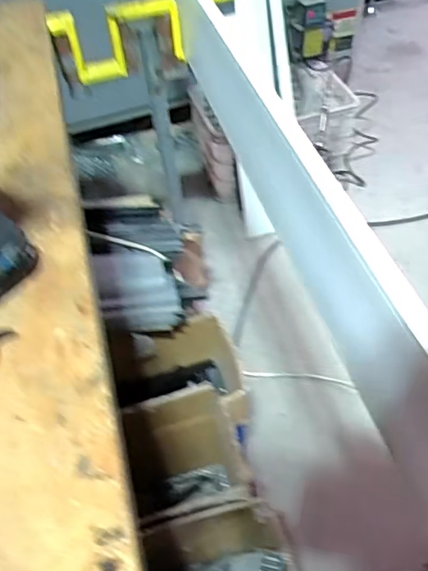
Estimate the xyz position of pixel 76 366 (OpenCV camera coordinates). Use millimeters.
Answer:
(-117, 69, 463)

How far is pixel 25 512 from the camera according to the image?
38.0 centimetres

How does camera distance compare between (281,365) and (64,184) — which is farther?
(281,365)

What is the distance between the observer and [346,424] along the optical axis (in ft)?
4.686

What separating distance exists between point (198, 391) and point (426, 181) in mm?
1455

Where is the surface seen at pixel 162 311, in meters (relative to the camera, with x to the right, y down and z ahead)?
(-0.099, 0.050, 1.061)

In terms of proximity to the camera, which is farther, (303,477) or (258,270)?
(258,270)

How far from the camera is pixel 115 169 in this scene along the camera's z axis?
7.495 ft

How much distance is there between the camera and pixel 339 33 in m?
2.097

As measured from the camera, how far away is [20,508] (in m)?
0.383

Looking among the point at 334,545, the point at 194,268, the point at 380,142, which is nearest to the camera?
the point at 334,545

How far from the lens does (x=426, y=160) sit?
6.751 ft

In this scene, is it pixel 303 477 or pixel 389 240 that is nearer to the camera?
pixel 303 477

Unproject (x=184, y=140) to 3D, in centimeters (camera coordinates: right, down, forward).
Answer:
(-12.3, -59.1, 227.4)

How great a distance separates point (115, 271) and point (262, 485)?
607 millimetres

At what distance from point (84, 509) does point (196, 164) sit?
1.963m

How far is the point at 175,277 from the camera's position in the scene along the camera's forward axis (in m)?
1.127

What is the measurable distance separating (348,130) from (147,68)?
112.6 cm

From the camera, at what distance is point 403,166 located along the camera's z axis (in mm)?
2041

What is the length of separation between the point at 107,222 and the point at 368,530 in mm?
899

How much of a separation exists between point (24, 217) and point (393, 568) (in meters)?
1.053

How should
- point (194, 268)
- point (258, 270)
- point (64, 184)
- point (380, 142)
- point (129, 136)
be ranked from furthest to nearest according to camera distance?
1. point (129, 136)
2. point (380, 142)
3. point (258, 270)
4. point (194, 268)
5. point (64, 184)

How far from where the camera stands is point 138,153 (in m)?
2.354
